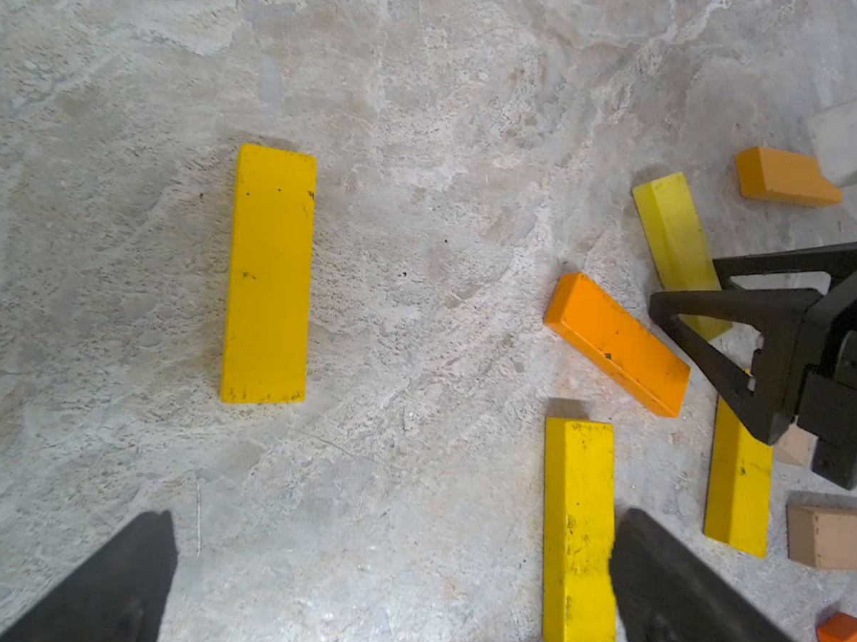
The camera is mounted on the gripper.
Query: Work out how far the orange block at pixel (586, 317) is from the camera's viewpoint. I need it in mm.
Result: Roughly 228 millimeters from the viewpoint.
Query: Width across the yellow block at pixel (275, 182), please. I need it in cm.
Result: The yellow block at pixel (275, 182): about 2.8 centimeters.
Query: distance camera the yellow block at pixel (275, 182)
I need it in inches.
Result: It's roughly 7.1 inches from the lens.
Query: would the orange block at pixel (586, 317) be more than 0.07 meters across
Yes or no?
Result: No.
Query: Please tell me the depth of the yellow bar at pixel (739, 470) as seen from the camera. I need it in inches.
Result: Around 9.9 inches.
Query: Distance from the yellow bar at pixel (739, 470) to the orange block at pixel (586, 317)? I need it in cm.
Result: Around 12.3 centimeters, point to point.
